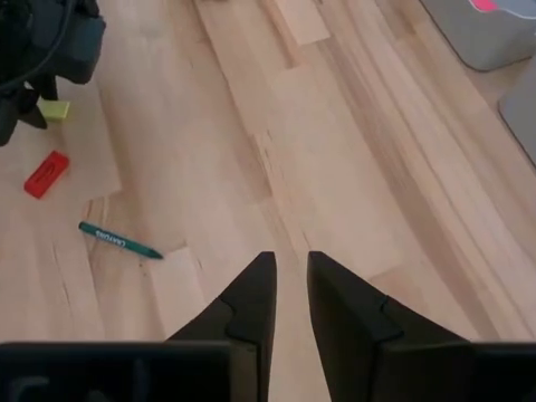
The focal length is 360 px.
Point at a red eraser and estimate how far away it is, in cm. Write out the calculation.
Location: (55, 163)
Edges: (30, 193), (62, 155)
Span in pixels = sqrt((62 - 30)^2 + (193 - 155)^2) = 50 px
Physical span: about 4.9 cm
Distance = focal length * physical span / span in pixels = 360 * 4.9 / 50 = 35.3 cm
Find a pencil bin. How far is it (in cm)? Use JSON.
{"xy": [534, 105], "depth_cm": 33.7}
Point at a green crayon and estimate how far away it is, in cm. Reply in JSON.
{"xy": [97, 232], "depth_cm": 34.4}
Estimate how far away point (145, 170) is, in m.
0.37
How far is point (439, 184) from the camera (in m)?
0.36
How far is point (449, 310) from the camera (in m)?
0.32
